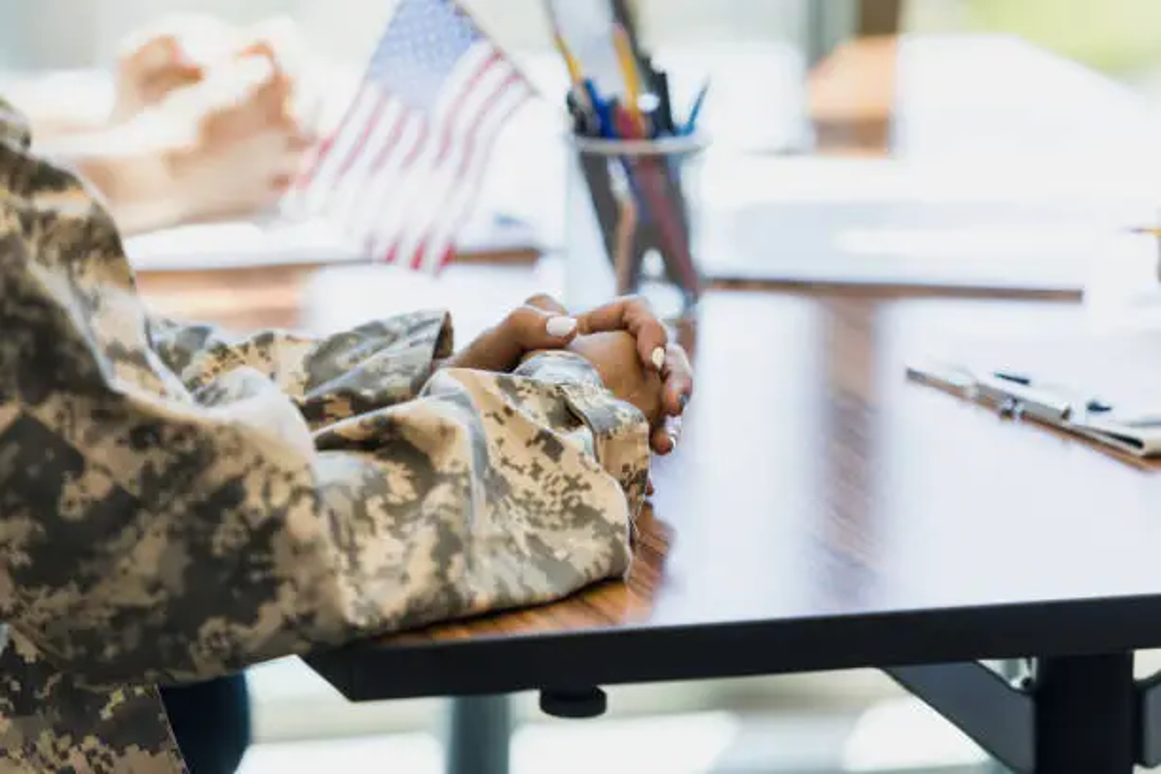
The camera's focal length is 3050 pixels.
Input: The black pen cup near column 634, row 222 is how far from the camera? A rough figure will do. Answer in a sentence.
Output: In this image, the depth of the black pen cup near column 634, row 222 is roughly 85 in.
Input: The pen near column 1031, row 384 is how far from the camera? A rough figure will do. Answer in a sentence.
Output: In this image, the depth of the pen near column 1031, row 384 is roughly 74 in.
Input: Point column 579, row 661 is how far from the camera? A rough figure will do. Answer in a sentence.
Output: In this image, the depth of point column 579, row 661 is roughly 60 in.
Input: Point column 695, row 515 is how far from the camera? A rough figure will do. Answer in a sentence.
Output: In this image, the depth of point column 695, row 515 is roughly 66 in.
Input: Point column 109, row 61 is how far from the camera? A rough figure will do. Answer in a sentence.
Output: In this image, the depth of point column 109, row 61 is roughly 96 in.
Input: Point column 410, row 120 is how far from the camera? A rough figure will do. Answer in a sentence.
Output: In this image, the depth of point column 410, row 120 is roughly 92 in.
